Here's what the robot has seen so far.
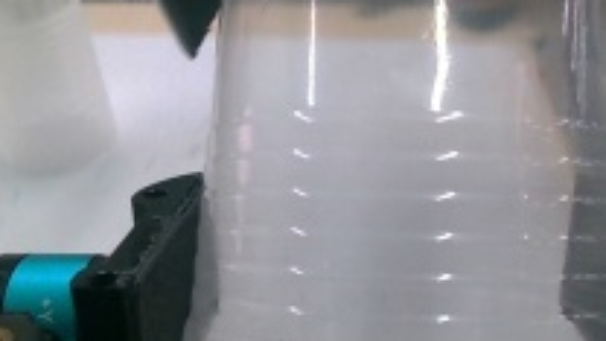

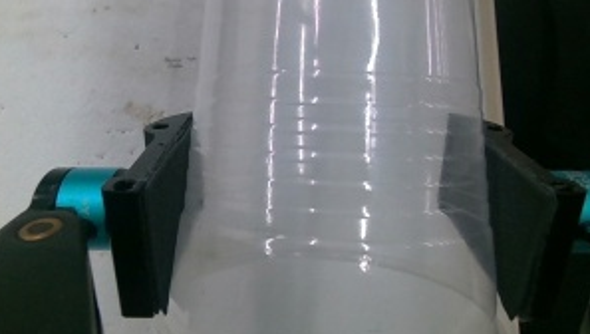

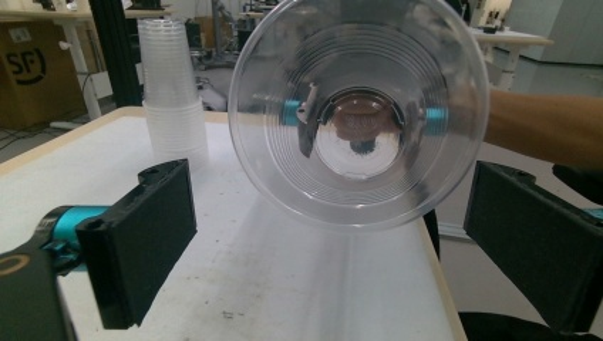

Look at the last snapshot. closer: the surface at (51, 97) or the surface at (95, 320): the surface at (95, 320)
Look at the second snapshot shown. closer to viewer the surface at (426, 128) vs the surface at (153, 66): the surface at (426, 128)
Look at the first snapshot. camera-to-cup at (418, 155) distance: 9 cm
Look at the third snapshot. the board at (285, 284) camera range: 26 cm
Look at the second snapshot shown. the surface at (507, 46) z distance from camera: 34 cm
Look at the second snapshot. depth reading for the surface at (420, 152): 9 cm
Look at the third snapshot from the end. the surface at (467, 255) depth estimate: 8 cm
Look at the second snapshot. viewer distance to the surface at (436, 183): 9 cm
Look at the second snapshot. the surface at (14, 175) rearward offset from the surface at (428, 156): 12 cm
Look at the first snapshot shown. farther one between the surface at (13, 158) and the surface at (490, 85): the surface at (13, 158)
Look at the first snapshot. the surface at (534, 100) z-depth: 9 cm
